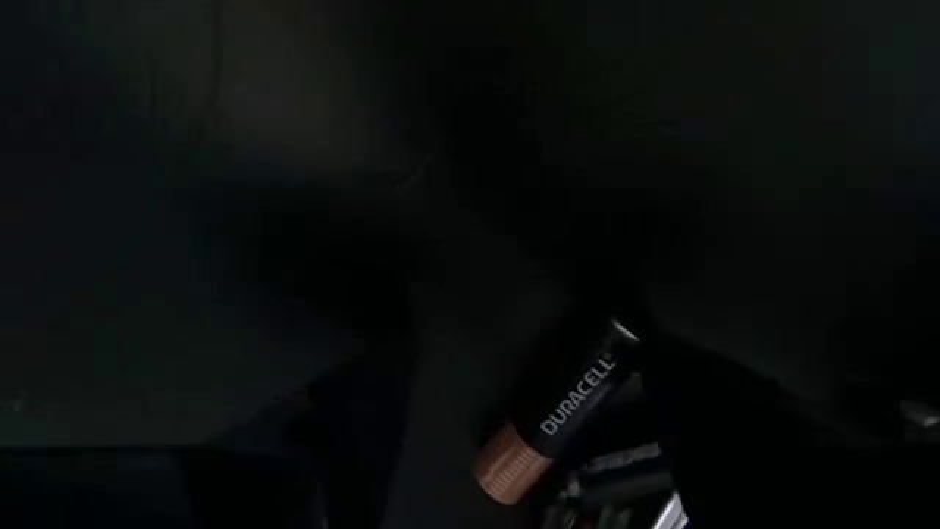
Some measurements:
From the look of it, the dark copper-tipped battery is 10.7 centimetres from the camera.
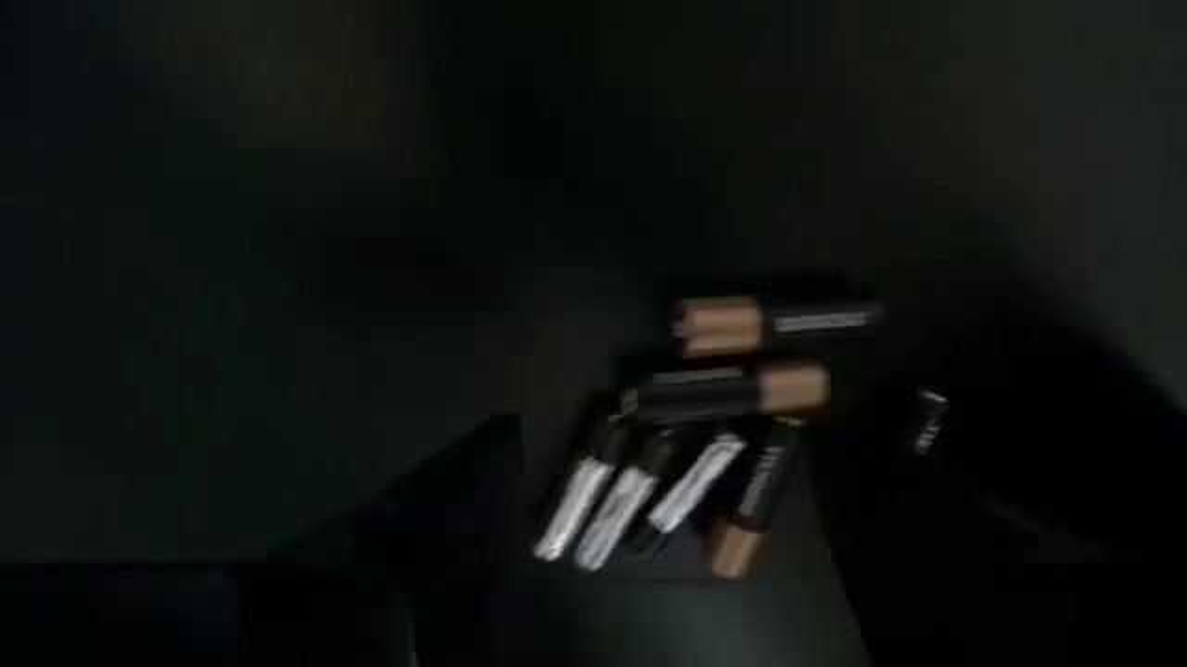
From the look of it, the dark copper-tipped battery at x=707, y=395 is 14.7 centimetres from the camera.
